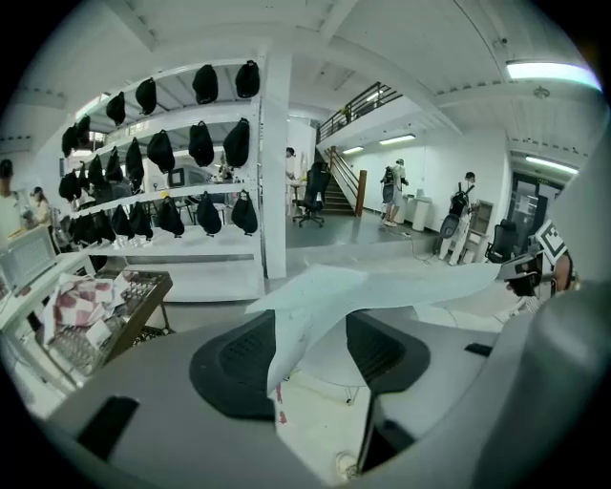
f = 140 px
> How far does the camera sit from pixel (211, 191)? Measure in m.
0.74 metres
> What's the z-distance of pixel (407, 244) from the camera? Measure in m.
2.28 metres
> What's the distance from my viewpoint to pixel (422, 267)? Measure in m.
1.98 metres
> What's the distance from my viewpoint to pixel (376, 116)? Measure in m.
2.59 metres
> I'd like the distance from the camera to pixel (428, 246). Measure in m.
2.51 metres
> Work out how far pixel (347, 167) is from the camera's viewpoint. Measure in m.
4.14 metres
